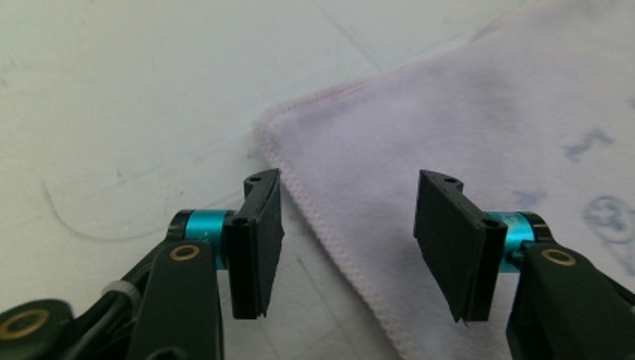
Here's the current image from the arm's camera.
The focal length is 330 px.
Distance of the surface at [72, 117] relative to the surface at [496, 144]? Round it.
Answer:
About 17 cm
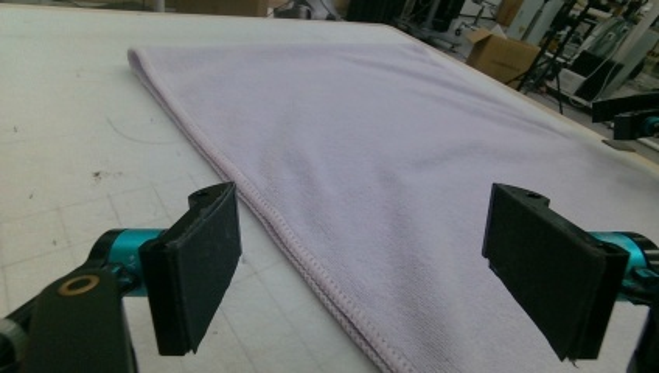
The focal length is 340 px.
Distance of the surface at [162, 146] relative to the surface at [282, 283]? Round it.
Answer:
About 11 cm
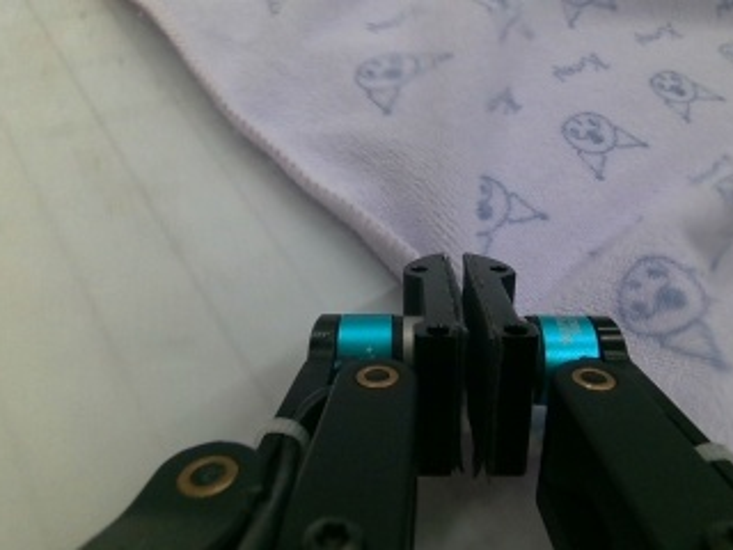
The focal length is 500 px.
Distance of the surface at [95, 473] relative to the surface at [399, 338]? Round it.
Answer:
About 6 cm
